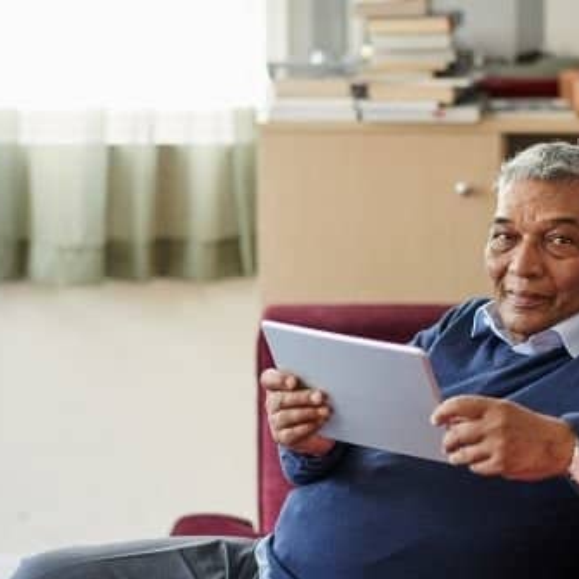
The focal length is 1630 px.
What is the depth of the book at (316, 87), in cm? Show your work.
Endpoints: (272, 87), (352, 87)
Real size: about 14.7 cm
Size in the image = 352 - 272 = 80 px
Depth = focal length * real size / size in the image = 1630 * 14.7 / 80 = 299.5 cm
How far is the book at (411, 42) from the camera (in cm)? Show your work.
Endpoints: (368, 43), (453, 42)
Real size: about 15.6 cm
Size in the image = sqrt((453 - 368)^2 + (43 - 42)^2) = 85 px
Depth = focal length * real size / size in the image = 1630 * 15.6 / 85 = 299.2 cm
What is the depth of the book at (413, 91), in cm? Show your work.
Endpoints: (366, 89), (473, 89)
Real size: about 19.5 cm
Size in the image = 473 - 366 = 107 px
Depth = focal length * real size / size in the image = 1630 * 19.5 / 107 = 297.1 cm
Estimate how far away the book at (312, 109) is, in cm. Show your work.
Endpoints: (266, 109), (357, 109)
Real size: about 16.8 cm
Size in the image = 357 - 266 = 91 px
Depth = focal length * real size / size in the image = 1630 * 16.8 / 91 = 300.9 cm
